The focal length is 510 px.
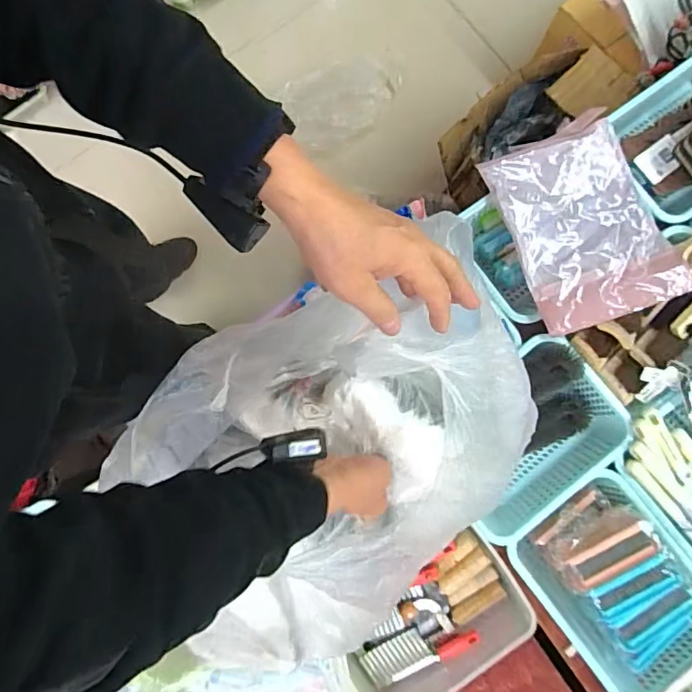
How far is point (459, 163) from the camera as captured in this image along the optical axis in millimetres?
1168

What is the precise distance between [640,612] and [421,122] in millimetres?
1430

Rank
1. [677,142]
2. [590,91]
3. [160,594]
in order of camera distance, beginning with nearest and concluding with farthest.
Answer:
[160,594] < [677,142] < [590,91]

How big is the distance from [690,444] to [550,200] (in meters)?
0.464

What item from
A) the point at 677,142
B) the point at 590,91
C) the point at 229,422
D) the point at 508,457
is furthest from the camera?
the point at 590,91

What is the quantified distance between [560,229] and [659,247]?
0.162 m

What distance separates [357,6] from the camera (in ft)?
5.244

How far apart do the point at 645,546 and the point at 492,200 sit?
580 millimetres

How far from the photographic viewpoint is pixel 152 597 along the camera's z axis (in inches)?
14.71

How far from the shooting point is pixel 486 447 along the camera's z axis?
19.34 inches

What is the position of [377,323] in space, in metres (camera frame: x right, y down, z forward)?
(0.025, -0.022, 0.419)

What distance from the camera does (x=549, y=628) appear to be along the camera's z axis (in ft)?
3.111

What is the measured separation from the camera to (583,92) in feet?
3.648

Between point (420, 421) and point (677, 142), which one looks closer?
point (420, 421)

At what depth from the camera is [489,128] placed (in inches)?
48.00

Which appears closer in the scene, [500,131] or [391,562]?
[391,562]

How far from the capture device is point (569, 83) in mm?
1089

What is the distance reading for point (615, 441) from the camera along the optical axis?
894 mm

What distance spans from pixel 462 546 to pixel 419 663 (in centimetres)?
22.2

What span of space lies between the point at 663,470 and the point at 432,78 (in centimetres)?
135.0

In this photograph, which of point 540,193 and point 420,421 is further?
point 540,193

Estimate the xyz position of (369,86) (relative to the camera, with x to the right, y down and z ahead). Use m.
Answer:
(0.069, -0.766, 1.404)

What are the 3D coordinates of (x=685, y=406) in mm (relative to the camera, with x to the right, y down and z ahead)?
(556, 90, 888)
